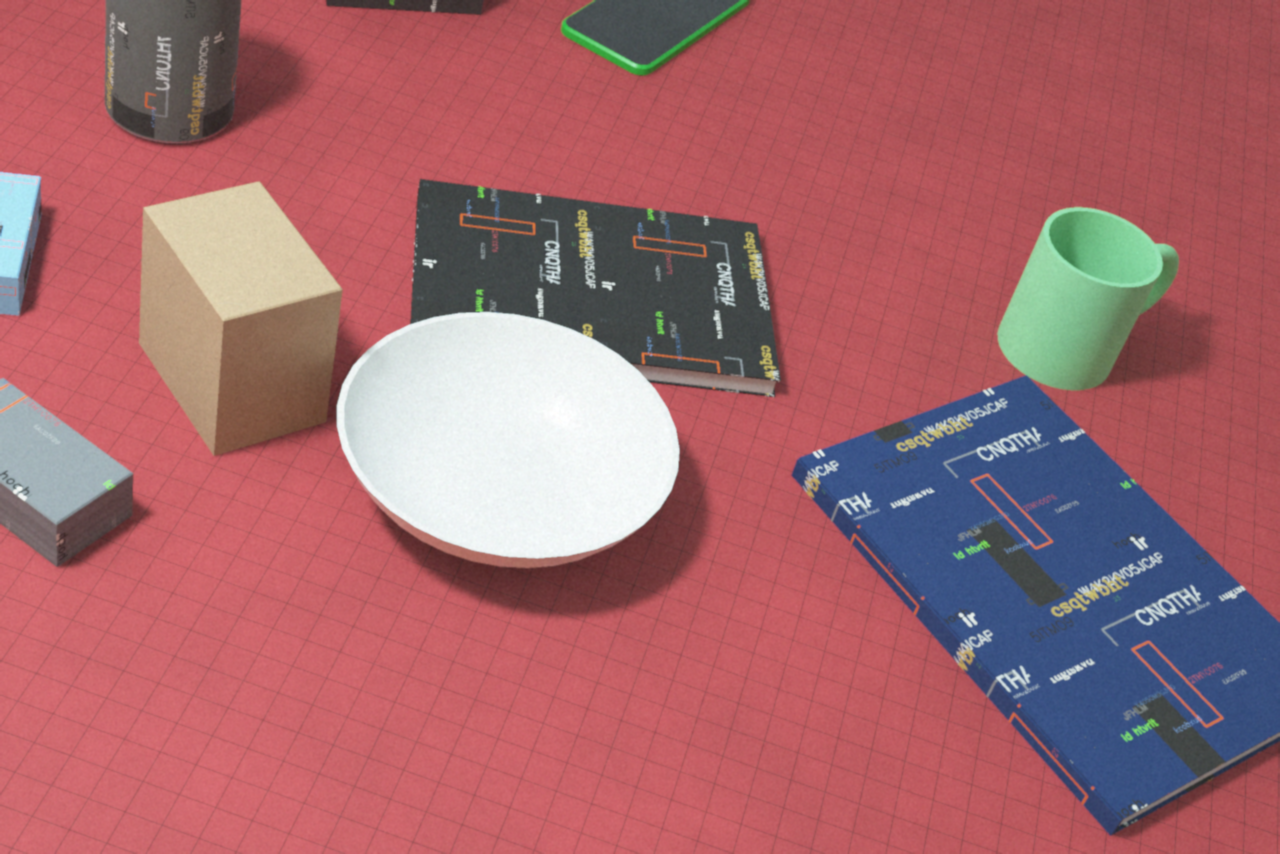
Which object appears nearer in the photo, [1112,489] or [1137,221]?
[1112,489]

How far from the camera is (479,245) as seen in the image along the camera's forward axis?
3.523 ft

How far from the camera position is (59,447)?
880 millimetres

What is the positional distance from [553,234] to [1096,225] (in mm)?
316

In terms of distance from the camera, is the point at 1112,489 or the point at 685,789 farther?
the point at 1112,489

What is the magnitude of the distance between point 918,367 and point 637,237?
17.9 cm

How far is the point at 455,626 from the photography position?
0.892 m

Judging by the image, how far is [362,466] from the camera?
3.001 ft

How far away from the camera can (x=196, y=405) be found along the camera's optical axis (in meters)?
0.936

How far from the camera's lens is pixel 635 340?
104.3 centimetres

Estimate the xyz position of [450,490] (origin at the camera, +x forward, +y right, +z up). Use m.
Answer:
(0.947, -0.094, -0.032)

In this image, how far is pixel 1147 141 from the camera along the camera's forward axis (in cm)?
132.4

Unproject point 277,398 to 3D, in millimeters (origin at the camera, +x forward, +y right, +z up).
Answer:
(934, -177, 14)

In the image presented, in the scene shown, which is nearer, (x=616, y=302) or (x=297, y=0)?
(x=616, y=302)

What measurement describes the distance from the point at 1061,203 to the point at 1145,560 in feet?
1.077

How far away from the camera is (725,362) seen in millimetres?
1045

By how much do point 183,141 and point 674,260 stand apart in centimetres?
29.1
